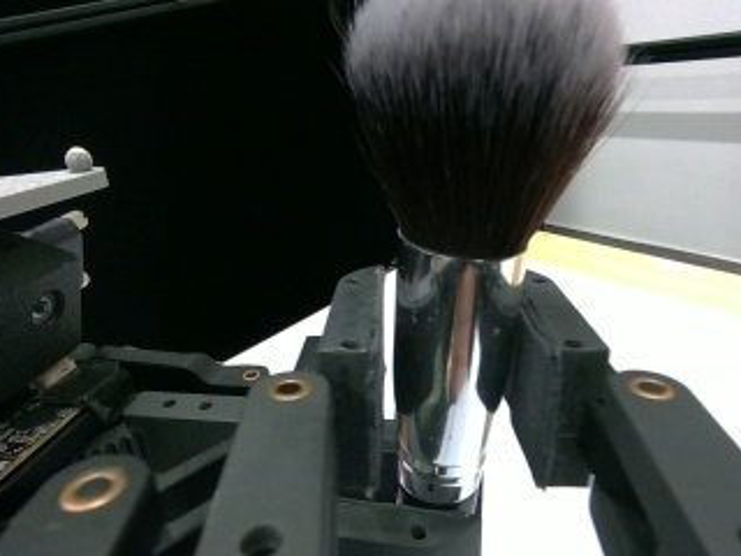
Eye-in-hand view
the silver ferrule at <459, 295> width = 2 cm
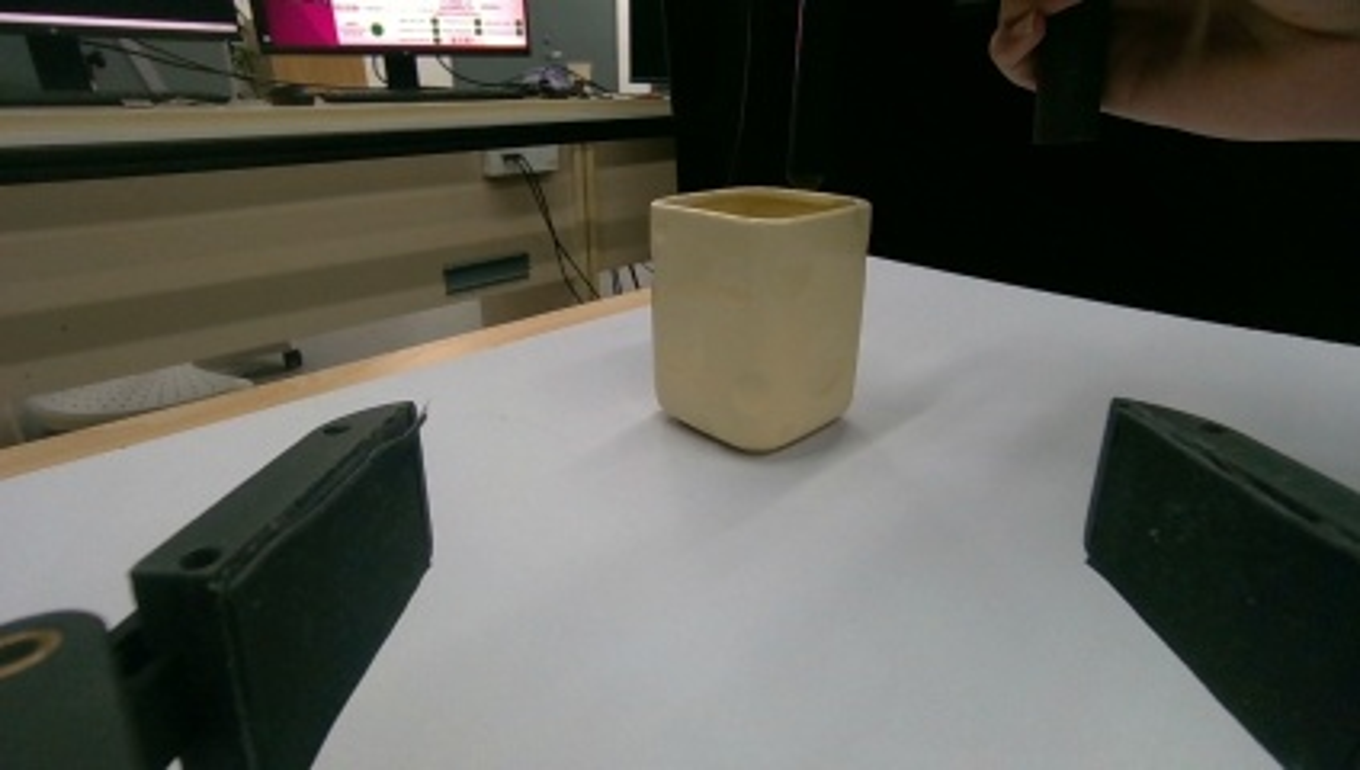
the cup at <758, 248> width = 10 cm
